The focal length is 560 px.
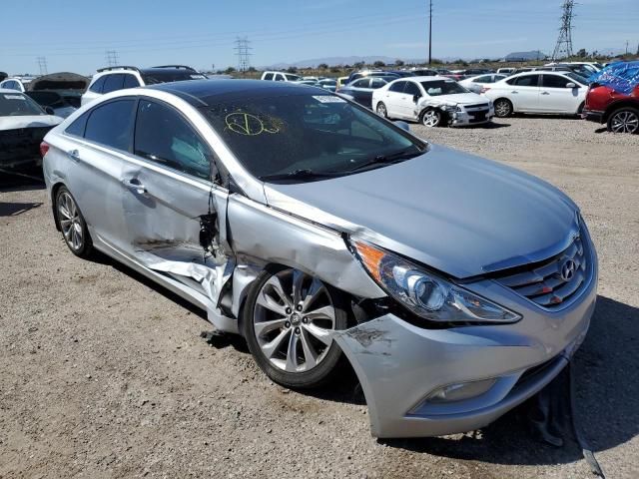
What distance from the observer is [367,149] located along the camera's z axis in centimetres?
385

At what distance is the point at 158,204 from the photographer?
3.78 meters

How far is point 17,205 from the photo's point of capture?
7758mm

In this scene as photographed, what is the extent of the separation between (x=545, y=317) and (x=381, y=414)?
85 cm

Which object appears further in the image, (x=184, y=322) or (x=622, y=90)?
(x=622, y=90)

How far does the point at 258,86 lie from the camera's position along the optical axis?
14.0 ft

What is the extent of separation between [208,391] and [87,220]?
235cm

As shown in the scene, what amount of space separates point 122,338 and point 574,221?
9.67 feet

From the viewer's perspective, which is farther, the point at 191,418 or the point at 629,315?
the point at 629,315

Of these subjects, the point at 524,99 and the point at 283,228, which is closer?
the point at 283,228

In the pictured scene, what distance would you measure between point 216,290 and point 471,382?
1.63 metres

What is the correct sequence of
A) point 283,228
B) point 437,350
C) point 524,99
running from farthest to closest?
point 524,99
point 283,228
point 437,350

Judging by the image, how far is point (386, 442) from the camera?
106 inches

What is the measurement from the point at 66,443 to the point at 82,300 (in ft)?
6.05

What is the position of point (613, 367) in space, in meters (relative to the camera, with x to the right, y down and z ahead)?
(1.68, 0.73, 3.22)

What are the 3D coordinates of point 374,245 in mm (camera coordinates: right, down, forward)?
(253, 30, 2572)

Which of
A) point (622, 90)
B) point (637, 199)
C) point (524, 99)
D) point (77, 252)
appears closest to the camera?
point (77, 252)

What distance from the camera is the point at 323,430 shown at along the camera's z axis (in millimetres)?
2799

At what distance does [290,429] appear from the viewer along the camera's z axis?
9.23 feet

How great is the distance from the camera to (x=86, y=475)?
2.56 metres

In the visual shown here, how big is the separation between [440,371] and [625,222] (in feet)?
15.4

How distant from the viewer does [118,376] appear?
11.0ft

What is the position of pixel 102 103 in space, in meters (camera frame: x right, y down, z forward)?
(-1.86, -1.16, 4.81)
